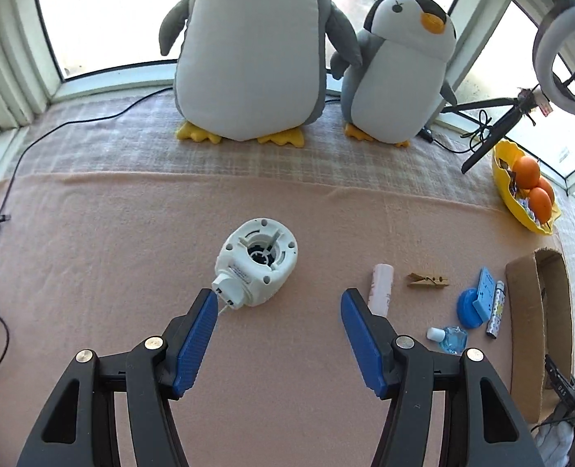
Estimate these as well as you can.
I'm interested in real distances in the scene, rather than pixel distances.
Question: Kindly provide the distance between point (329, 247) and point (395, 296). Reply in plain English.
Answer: I get 8.5 cm.

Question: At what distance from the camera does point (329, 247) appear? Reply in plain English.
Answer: Roughly 24.2 cm from the viewpoint.

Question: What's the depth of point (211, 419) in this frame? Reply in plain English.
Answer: The camera is 16.2 cm from point (211, 419).

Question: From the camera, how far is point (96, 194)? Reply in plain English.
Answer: 22.0 cm from the camera.

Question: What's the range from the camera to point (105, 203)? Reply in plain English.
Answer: Looks like 21.8 cm.

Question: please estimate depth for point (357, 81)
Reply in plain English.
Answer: Somewhere near 25.1 cm.

